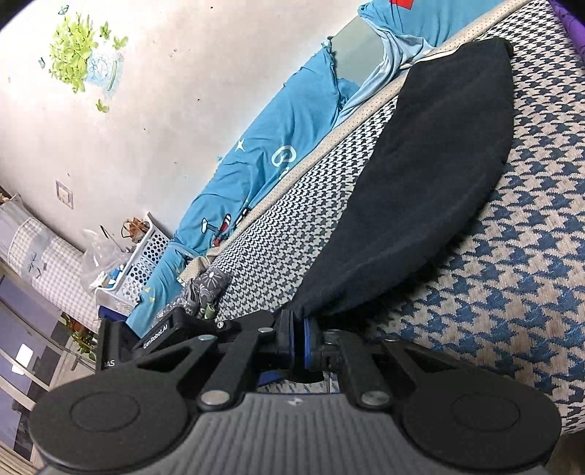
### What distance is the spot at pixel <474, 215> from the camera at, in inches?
7.6 in

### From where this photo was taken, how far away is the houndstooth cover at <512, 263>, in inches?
5.6 in

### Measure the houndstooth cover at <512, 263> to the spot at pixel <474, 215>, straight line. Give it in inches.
2.5 in

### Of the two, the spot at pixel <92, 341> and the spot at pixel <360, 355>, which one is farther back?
the spot at pixel <92, 341>

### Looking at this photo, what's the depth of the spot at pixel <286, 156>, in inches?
25.7 in

